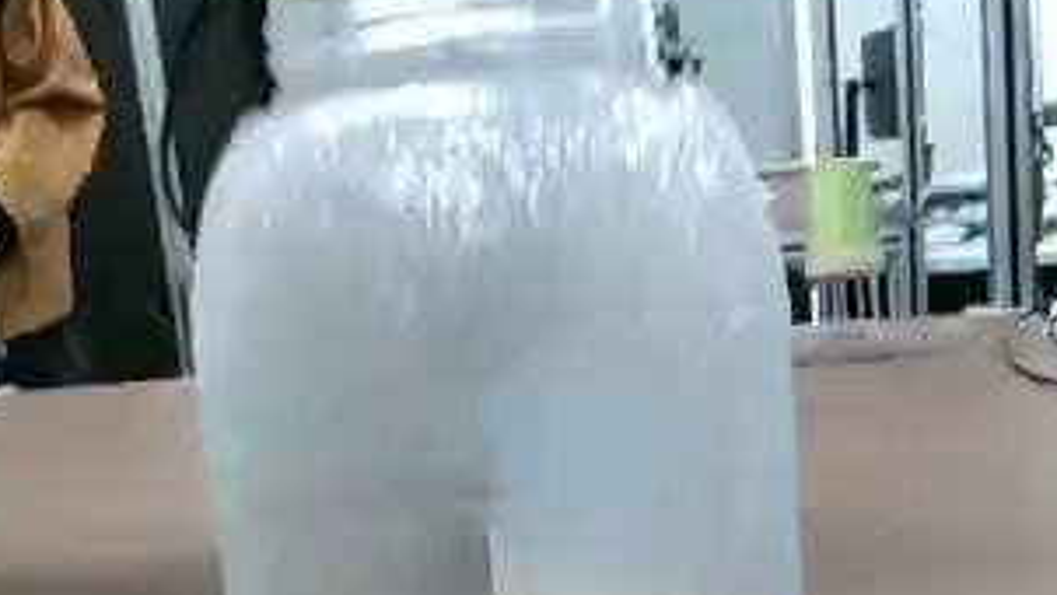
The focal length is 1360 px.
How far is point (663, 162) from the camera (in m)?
0.174
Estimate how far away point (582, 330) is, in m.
0.170
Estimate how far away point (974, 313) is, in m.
1.443
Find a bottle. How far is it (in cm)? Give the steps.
Pixel: (512, 418)
Opposite edges: (220, 531), (800, 503)
Size in the image = √((800 - 220)² + (531 - 503)²) = 581 px
Actual size ≈ 8.1 cm
Depth = focal length × actual size / size in the image = 1360 × 8.1 / 581 = 19.0 cm
